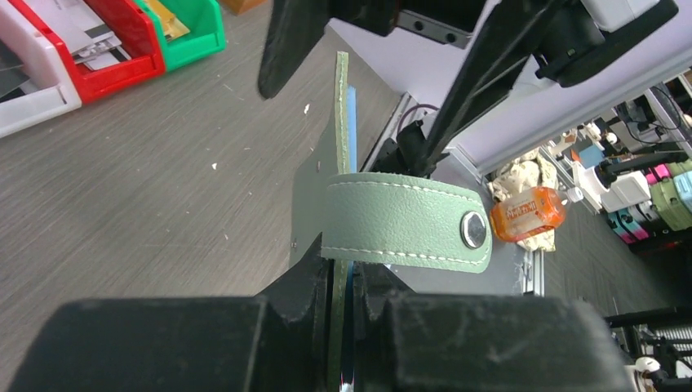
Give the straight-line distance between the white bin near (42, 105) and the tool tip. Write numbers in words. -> Forty centimetres
